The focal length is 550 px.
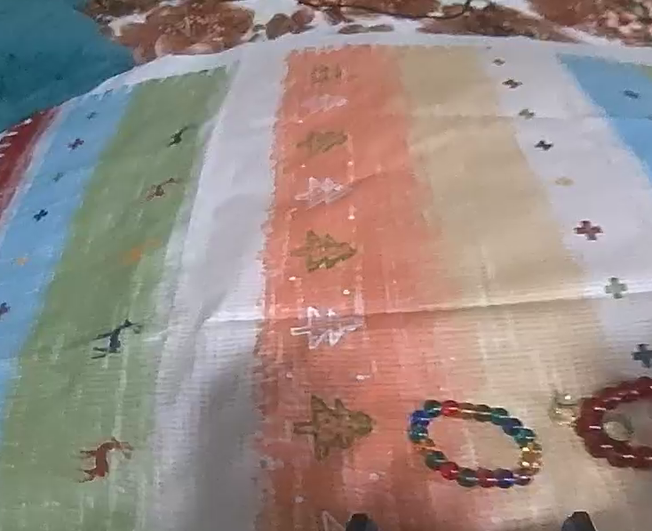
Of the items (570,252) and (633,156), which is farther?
(633,156)

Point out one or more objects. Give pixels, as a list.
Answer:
- red bracelet (642, 421)
- rainbow bracelet (475, 443)

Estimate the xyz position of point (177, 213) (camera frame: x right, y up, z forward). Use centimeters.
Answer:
(-11.9, 4.5, 42.7)

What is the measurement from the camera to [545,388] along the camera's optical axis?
28.3cm

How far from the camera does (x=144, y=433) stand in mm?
290

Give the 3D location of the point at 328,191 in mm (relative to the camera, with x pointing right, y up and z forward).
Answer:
(0, 57, 422)

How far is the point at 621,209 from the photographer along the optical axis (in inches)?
15.12

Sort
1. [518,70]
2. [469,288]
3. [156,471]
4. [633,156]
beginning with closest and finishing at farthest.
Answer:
[156,471]
[469,288]
[633,156]
[518,70]

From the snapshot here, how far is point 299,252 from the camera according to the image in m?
0.376

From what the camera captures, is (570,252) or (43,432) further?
(570,252)

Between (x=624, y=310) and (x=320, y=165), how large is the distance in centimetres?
26.0

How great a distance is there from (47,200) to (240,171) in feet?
0.660

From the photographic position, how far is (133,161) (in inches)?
19.61

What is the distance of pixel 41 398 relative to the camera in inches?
12.60

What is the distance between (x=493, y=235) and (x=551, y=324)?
8.6 centimetres

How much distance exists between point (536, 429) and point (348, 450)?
102 millimetres

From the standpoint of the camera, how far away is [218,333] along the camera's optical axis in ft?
1.091

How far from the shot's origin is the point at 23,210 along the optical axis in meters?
0.482
